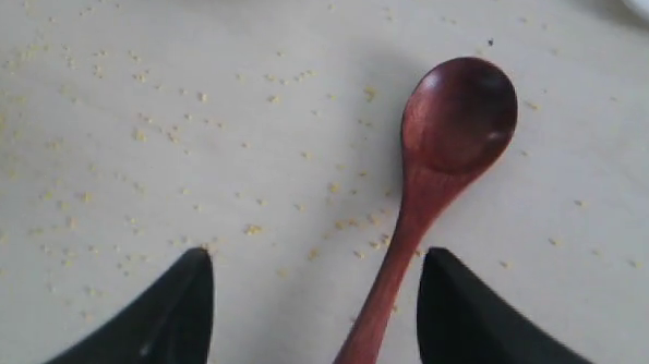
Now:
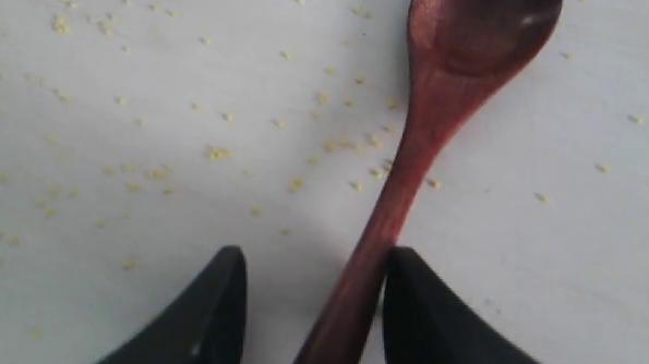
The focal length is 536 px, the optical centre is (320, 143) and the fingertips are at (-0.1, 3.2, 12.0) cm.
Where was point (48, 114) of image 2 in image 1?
[129, 201]
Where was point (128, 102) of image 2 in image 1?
[188, 192]
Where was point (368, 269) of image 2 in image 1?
[372, 323]
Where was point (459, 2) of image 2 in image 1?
[440, 116]
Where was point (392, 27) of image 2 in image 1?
[388, 132]
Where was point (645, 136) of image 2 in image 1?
[587, 216]
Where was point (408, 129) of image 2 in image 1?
[402, 212]
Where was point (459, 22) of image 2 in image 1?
[440, 131]
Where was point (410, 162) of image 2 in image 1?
[404, 238]
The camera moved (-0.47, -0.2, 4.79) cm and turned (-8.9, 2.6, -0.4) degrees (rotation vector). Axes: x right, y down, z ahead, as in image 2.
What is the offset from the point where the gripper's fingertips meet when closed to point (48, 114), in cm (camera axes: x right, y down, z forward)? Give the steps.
Match in image 1: (129, 201)
Lens distortion: small
With the camera's turn undone = (129, 201) rotated by (8.9, -2.6, 0.4) degrees = (102, 116)
Disparity in x = 102 − 48 = 54 px
Pixels from centre = 102 − 320 = -218 px
Depth = (focal length × move right − pixels from centre × move ahead) ÷ disparity = (536 × (-0.47) − (-218) × 4.79) ÷ 54 = (-251.92 − (-1044.22)) ÷ 54 = 792.3 ÷ 54 = 14.7 cm
Right of the camera = (x − centre x) × depth ÷ focal length = (48 − 320) × 14.7 ÷ 536 = -7.5 cm
Down from the camera = (y − centre y) × depth ÷ focal length = (114 − 143) × 14.7 ÷ 536 = -0.8 cm
From the fingertips = (right, down, depth) − fingertips = (-7.5, -0.8, 14.7) − (-0.1, 3.2, 12.0) = (-7.4, -4.0, 2.7) cm
Between the fingers? no
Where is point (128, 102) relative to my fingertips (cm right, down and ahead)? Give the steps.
Match in image 1: (188, 192)
Lens distortion: small
With the camera's turn undone = (188, 192) rotated by (8.9, -2.6, 0.4) degrees = (162, 108)
Disparity in x = 162 − 128 = 34 px
Pixels from centre = 162 − 320 = -158 px
Depth = (focal length × move right − pixels from centre × move ahead) ÷ disparity = (536 × (-0.47) − (-158) × 4.79) ÷ 34 = (-251.92 − (-756.82)) ÷ 34 = 504.9 ÷ 34 = 14.8 cm
Right of the camera = (x − centre x) × depth ÷ focal length = (128 − 320) × 14.8 ÷ 536 = -5.3 cm
Down from the camera = (y − centre y) × depth ÷ focal length = (102 − 143) × 14.8 ÷ 536 = -1.1 cm
From the fingertips = (right, down, depth) − fingertips = (-5.3, -1.1, 14.8) − (-0.1, 3.2, 12.0) = (-5.2, -4.3, 2.8) cm
Between the fingers? no
